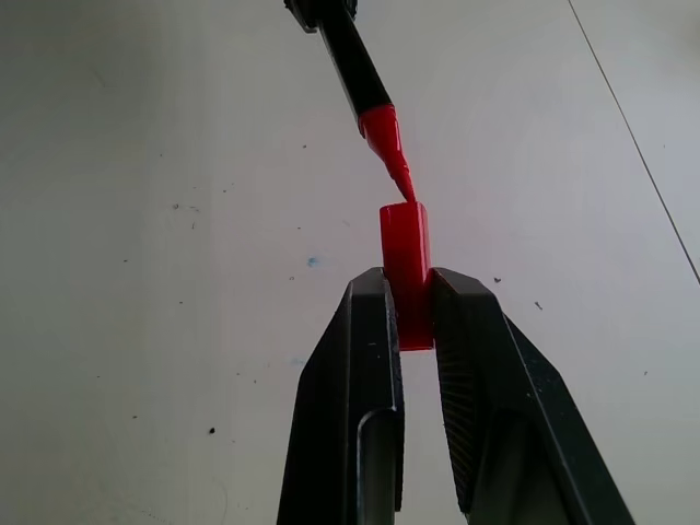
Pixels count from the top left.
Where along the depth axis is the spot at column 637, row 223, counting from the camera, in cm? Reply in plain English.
Seen from the camera, the spot at column 637, row 223 lies at a depth of 22.9 cm.

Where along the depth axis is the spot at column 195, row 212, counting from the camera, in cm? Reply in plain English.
Seen from the camera, the spot at column 195, row 212 lies at a depth of 16.8 cm.

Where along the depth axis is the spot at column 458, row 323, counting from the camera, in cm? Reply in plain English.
Seen from the camera, the spot at column 458, row 323 lies at a depth of 7.4 cm.

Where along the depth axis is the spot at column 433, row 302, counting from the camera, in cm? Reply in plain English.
Seen from the camera, the spot at column 433, row 302 lies at a depth of 9.4 cm.

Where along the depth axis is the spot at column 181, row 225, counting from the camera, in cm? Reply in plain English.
Seen from the camera, the spot at column 181, row 225 lies at a depth of 16.4 cm.

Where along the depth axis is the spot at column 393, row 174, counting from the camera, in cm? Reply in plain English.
Seen from the camera, the spot at column 393, row 174 lies at a depth of 10.9 cm.

